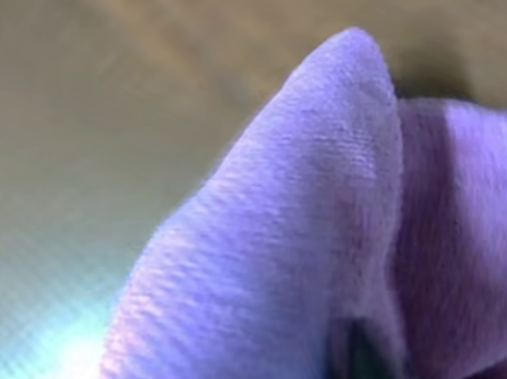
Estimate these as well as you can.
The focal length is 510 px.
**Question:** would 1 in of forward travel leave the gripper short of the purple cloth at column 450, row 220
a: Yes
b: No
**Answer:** a

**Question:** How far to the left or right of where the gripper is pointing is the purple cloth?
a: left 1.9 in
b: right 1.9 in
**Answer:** b

